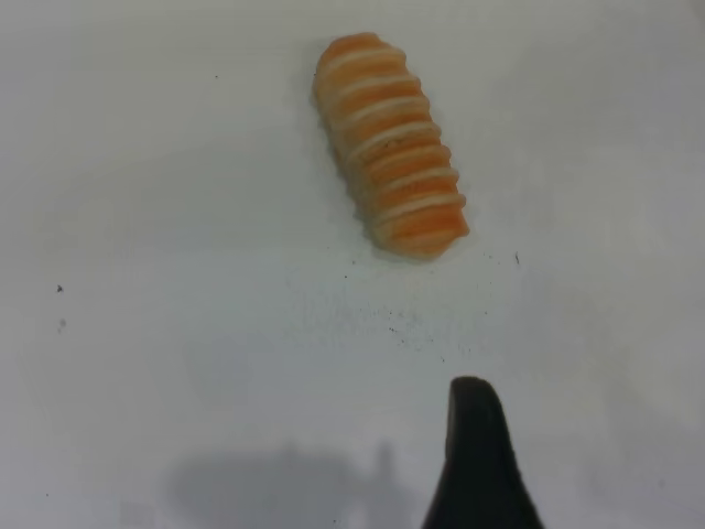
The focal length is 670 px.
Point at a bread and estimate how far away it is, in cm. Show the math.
Position in the image: (392, 157)
Edge pixels: (344, 37), (435, 256)
Size in pixels = sqrt((435 - 344)^2 + (256 - 37)^2) = 237 px
Actual size ≈ 14.7 cm
Depth = focal length * actual size / size in pixels = 670 * 14.7 / 237 = 41.6 cm
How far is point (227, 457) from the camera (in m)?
0.371
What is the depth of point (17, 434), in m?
0.364
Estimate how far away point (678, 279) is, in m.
0.430
